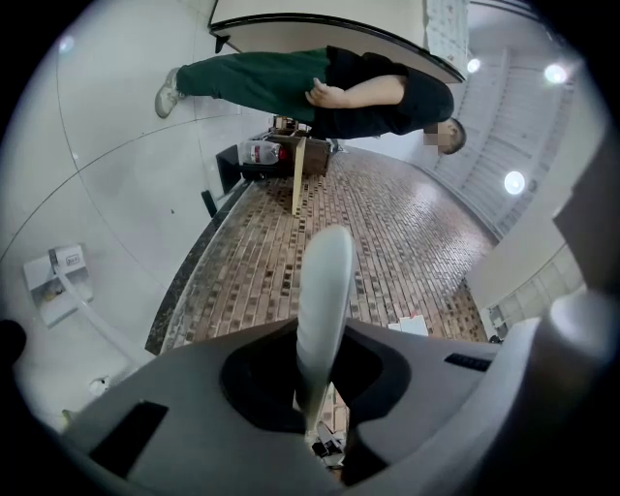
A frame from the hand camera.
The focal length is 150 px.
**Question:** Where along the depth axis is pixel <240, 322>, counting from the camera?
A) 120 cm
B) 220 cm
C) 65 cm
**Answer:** C

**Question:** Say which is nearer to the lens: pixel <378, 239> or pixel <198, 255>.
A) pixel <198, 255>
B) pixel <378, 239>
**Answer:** A

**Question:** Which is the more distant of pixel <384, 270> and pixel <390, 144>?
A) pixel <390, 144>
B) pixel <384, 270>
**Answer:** A

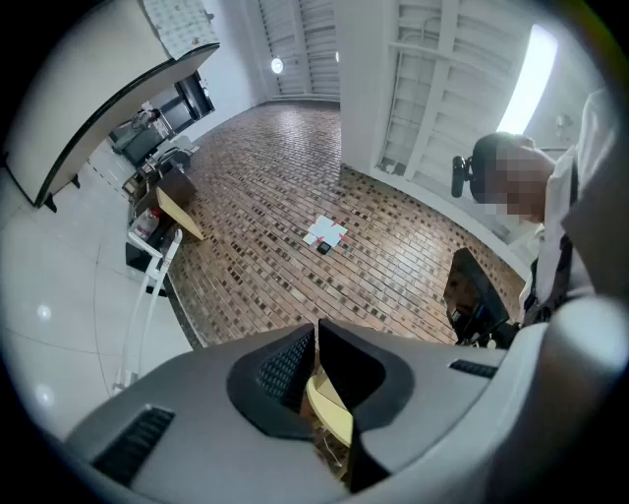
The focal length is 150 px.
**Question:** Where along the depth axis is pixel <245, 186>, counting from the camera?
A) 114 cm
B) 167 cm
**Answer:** B

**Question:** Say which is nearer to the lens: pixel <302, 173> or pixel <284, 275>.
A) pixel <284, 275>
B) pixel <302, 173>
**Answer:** A

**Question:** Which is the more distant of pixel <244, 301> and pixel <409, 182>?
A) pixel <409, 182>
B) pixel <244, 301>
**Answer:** A

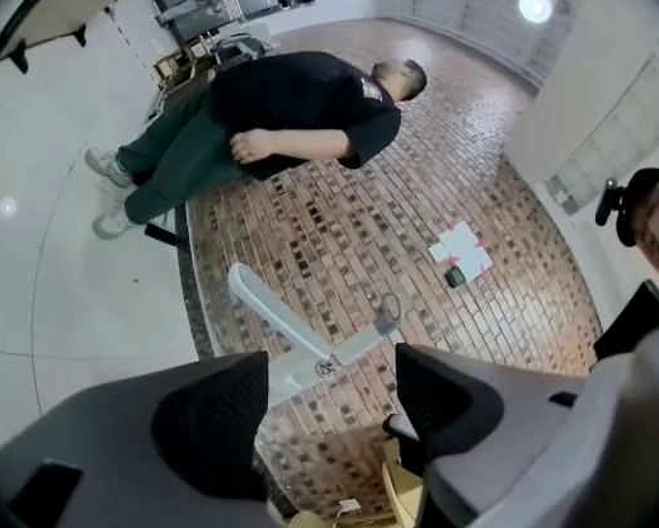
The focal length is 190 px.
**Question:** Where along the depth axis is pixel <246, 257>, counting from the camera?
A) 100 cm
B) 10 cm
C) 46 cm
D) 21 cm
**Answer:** A

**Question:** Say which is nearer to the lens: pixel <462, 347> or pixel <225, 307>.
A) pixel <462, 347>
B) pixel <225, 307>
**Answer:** A

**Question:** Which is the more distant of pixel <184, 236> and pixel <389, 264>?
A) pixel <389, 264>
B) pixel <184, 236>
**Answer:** B

